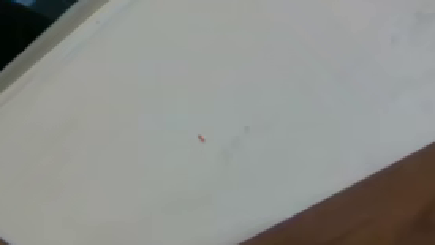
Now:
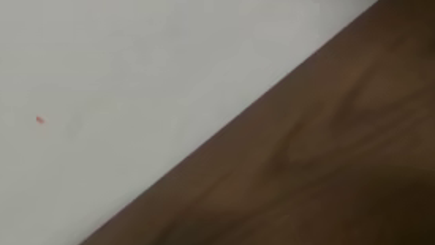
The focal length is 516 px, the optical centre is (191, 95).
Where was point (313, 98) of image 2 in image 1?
out of view
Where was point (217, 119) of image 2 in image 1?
[363, 167]
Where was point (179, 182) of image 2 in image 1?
[316, 221]
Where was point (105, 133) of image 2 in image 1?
[255, 161]
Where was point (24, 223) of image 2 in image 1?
[163, 229]
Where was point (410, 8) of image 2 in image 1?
out of view
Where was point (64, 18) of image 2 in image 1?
[243, 51]
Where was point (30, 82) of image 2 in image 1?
[201, 104]
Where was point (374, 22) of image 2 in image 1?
out of view
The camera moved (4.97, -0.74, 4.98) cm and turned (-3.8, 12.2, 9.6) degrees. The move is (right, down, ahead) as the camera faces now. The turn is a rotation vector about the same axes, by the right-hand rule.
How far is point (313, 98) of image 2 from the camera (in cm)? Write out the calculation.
In image 1: out of view, so can't triangulate
Estimated depth ≈ 53.1 cm
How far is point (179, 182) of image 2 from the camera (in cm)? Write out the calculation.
In image 1: (316, 221)
Lens distortion: small
Without the rotation = (316, 221) rotated by (3.8, -12.2, -9.6) degrees = (219, 169)
Parallax in x = 219 - 179 = 40 px
Pixels from centre = 219 - 191 = 28 px
Depth = (focal length × move right - pixels from centre × move ahead) / parallax = (516 × 4.97 - 28 × 4.98) / 40 = (2564.52 - 139.44) / 40 = 2425.08 / 40 = 60.6 cm
